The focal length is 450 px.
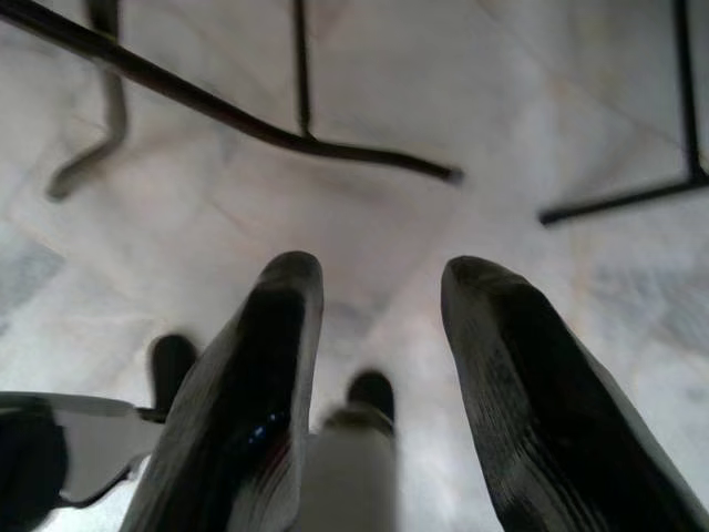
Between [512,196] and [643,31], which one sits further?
[643,31]

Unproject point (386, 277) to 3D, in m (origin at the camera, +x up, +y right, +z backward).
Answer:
(-0.025, 0.047, -0.660)

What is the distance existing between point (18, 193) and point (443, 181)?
0.69 m

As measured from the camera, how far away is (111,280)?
691 mm

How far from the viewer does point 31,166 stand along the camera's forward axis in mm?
739

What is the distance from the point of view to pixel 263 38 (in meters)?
0.78

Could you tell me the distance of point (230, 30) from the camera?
0.79 metres

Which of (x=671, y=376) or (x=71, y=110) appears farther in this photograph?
(x=71, y=110)

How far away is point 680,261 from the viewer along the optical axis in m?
0.64

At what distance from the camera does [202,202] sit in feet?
2.28

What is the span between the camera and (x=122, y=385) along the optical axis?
67.1 cm

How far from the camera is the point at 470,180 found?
67.1cm

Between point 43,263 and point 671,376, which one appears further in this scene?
point 43,263

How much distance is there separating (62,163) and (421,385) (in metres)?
0.68

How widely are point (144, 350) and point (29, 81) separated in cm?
53.7

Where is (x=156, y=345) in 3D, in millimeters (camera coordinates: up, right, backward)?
(-127, -298, -670)

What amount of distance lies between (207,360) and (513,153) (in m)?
0.69

